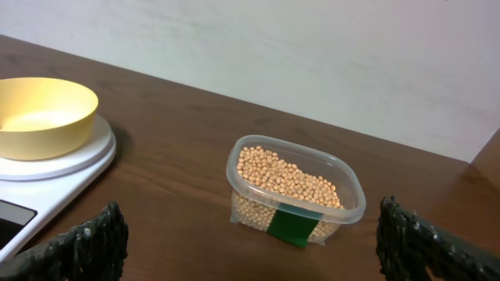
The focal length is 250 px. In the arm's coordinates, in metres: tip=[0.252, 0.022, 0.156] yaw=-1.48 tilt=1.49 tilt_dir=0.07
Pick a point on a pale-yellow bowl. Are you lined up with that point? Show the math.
Pale-yellow bowl: at (48, 104)
Where the gripper would land if it went straight down: below the picture
Gap right in the picture ≈ -0.234 m
Gap up in the picture ≈ 0.222 m
Picture right, in the arm's axes = (cos(yaw), sin(yaw)) = (cos(-1.48), sin(-1.48)) = (0.091, -0.996)
Picture up, in the arm's axes = (-sin(yaw), cos(yaw)) = (0.996, 0.091)
Move = gap right × picture right + gap up × picture up = -0.234 × (0.091, -0.996) + 0.222 × (0.996, 0.091) = (0.200, 0.253) m
Goal = tip + move = (0.252, 0.022) + (0.200, 0.253) = (0.452, 0.275) m
Length of the move = √(0.200² + 0.253²) = 0.323 m
Lined up (within 0.02 m)? 0.323 ≥ 0.02, so no
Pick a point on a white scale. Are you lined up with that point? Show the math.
White scale: at (42, 183)
Where the gripper would land if it went straight down: below the picture
Gap right in the picture ≈ -0.188 m
Gap up in the picture ≈ 0.136 m
Picture right, in the arm's axes = (cos(yaw), sin(yaw)) = (cos(-1.48), sin(-1.48)) = (0.091, -0.996)
Picture up, in the arm's axes = (-sin(yaw), cos(yaw)) = (0.996, 0.091)
Move = gap right × picture right + gap up × picture up = -0.188 × (0.091, -0.996) + 0.136 × (0.996, 0.091) = (0.118, 0.200) m
Goal = tip + move = (0.252, 0.022) + (0.118, 0.200) = (0.370, 0.222) m
Length of the move = √(0.118² + 0.200²) = 0.232 m
Lined up (within 0.02 m)? 0.232 ≥ 0.02, so no
